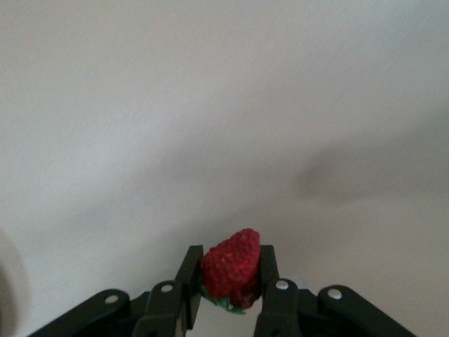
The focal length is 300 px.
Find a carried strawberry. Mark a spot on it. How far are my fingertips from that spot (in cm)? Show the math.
Where the fingertips would meet: pixel (231, 260), depth ≈ 16.4 cm
Carried strawberry: pixel (231, 269), depth ≈ 13.3 cm
Ahead = object depth - fingertip depth = 13.3 - 16.4 = -3.1 cm
Right of the fingertips ≈ 0.2 cm
Down from the fingertips ≈ -0.7 cm
Total distance = sqrt(ahead^2 + right^2 + down^2) = sqrt((-3.1)^2 + 0.2^2 + (-0.7)^2) = 3.2 cm
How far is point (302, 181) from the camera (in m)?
0.241
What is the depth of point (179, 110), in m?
0.251
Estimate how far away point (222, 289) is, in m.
0.132
